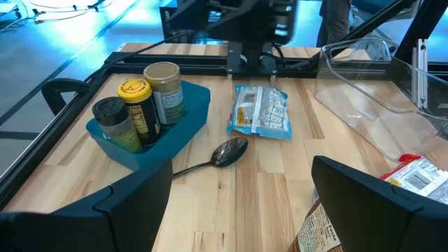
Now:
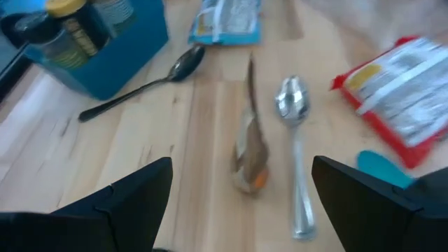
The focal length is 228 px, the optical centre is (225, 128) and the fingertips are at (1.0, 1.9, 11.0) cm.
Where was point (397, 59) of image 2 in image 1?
[409, 176]
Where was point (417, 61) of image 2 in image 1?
[426, 181]
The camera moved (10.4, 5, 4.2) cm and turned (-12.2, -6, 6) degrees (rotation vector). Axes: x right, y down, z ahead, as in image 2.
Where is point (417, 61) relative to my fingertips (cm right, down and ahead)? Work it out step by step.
Match in image 1: (426, 181)
Lens distortion: small
Corrected for the turn = (426, 181) rotated by (12.2, 6, -6) degrees = (471, 110)
Shift in x = 471 − 417 = 54 px
Pixels from centre = 471 − 225 = 246 px
Depth = (focal length × move right − pixels from centre × move ahead) / shift = (228 × 10.4 − 246 × 4.2) / 54 = (2371.2 − 1033.2) / 54 = 1338 / 54 = 24.8 cm
Right of the camera ≈ 21.2 cm
Down from the camera ≈ -7.4 cm
Offset = (right, down, depth) − fingertips = (21.2, -7.4, 24.8) − (1.0, 1.9, 11.0) = (20.2, -9.3, 13.8) cm
Between the fingers? no
